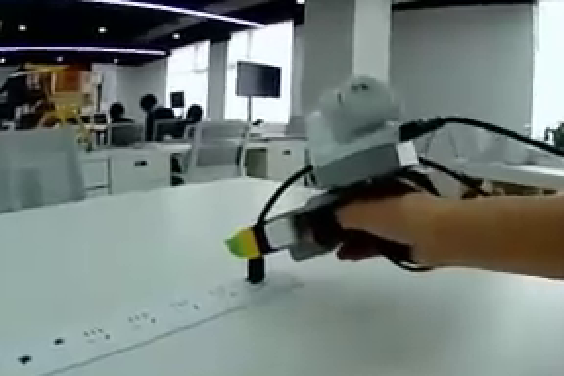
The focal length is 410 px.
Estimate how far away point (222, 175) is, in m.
2.60
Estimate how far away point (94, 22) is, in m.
4.86
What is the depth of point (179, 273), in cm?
41.1
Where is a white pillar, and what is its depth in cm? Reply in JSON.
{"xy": [347, 8], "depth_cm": 384.6}
